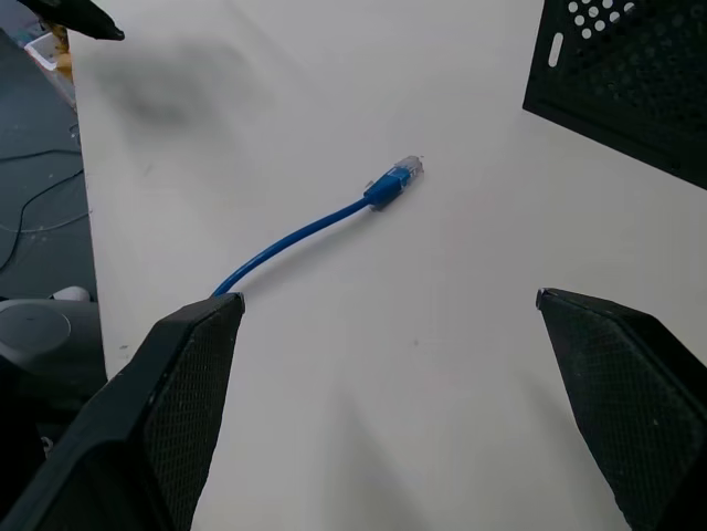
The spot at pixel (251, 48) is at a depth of 34.4 centimetres.
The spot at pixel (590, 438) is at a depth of 8.1 centimetres.
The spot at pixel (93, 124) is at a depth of 31.5 centimetres.
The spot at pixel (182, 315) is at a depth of 8.1 centimetres.
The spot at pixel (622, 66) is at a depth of 22.0 centimetres.
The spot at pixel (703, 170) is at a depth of 22.1 centimetres.
